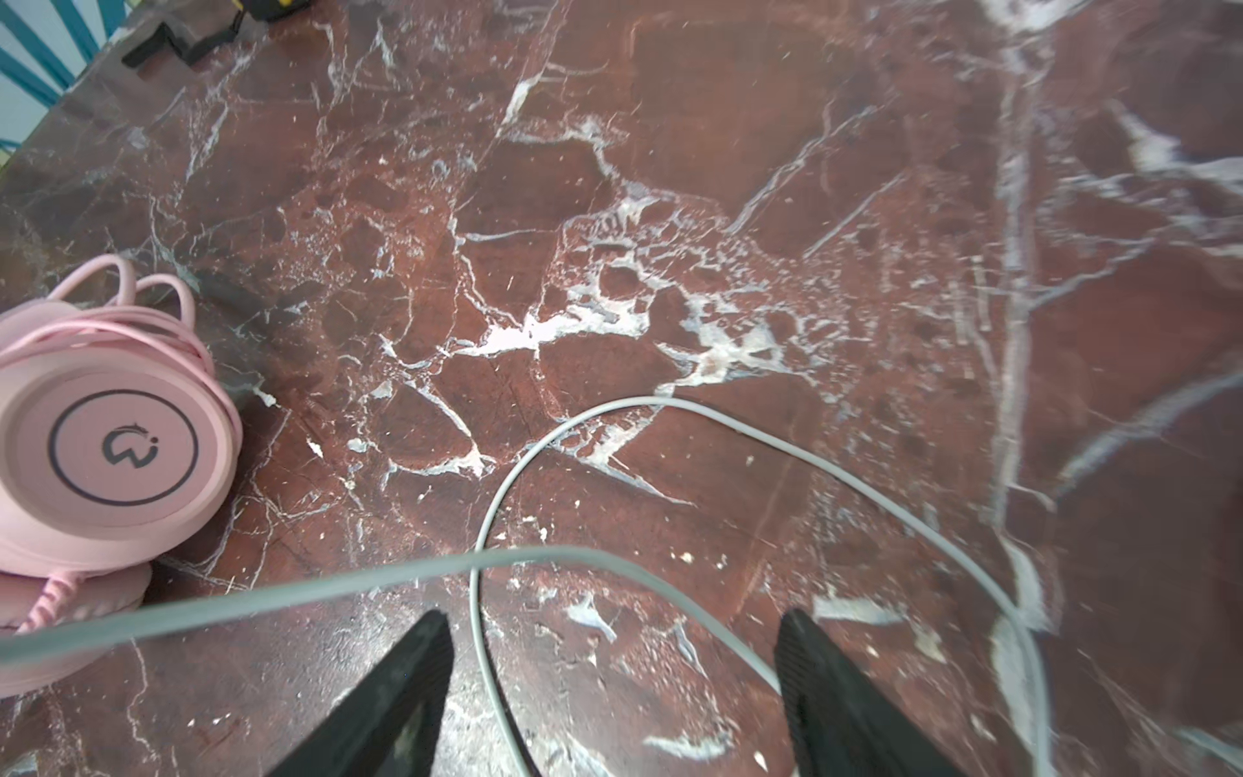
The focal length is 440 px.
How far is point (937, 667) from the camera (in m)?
0.172
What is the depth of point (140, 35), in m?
0.417
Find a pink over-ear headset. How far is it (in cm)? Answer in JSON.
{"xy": [118, 414], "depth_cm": 20.5}
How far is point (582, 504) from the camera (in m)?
0.216
